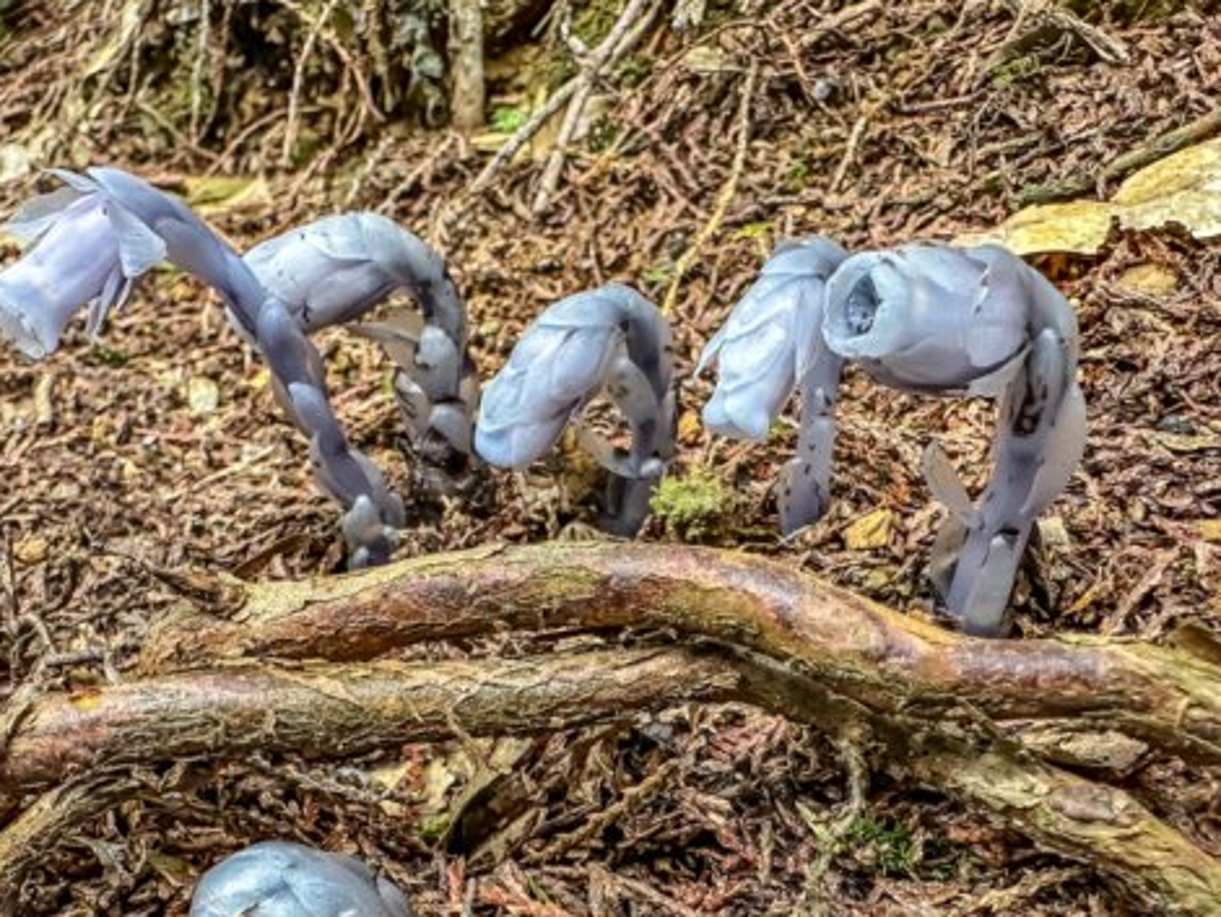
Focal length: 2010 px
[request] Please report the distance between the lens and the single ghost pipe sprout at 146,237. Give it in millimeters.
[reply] about 245 mm
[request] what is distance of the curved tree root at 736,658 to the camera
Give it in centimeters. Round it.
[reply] about 23 cm
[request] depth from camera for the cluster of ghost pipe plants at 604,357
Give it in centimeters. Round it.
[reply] about 26 cm
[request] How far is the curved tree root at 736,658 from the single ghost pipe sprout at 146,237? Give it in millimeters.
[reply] about 88 mm
